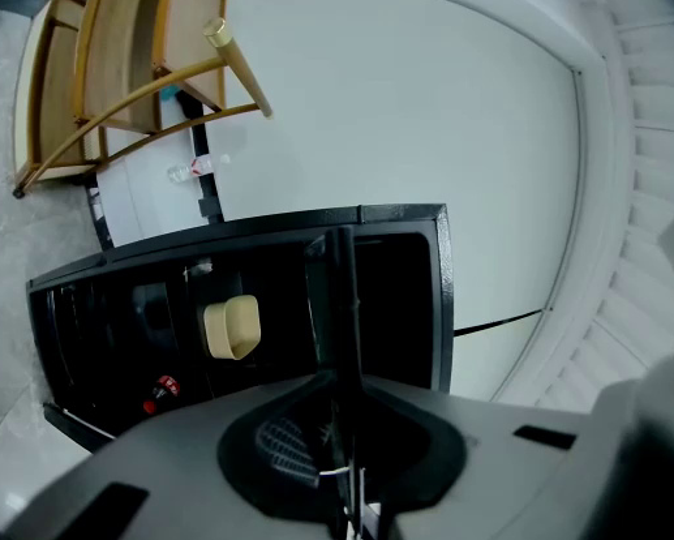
Query: Say whether the spot at 274,121 sits closer to the lens than the spot at 507,230 does. (yes/no)
Result: Yes.
Query: Say whether the spot at 485,124 sits closer to the lens than the spot at 175,178 does. (yes/no)
Result: No.
Query: Say whether the spot at 489,381 sits closer to the lens than the spot at 296,172 does. (yes/no)
Result: No.
